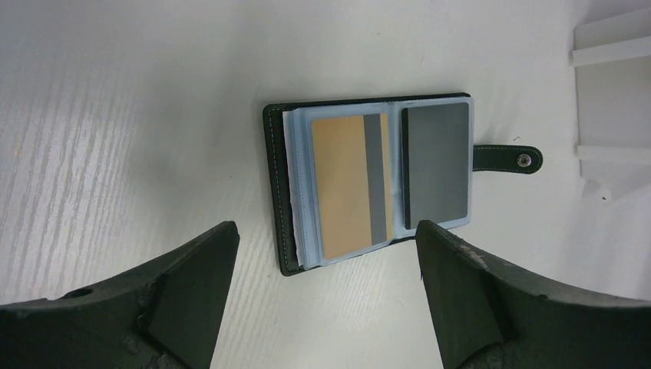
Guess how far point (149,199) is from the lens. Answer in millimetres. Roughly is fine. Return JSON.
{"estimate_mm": 170}
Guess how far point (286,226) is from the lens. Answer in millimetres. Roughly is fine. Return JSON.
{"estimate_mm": 199}
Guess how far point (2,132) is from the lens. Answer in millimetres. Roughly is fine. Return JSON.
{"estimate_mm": 141}
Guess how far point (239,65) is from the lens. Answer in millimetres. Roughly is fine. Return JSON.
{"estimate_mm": 179}
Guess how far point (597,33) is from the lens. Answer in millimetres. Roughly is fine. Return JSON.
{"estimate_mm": 279}
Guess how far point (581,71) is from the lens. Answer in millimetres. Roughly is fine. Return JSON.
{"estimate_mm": 300}
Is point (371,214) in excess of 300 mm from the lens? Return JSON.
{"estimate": false}
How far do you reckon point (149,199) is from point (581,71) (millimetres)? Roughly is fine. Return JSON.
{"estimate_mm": 366}
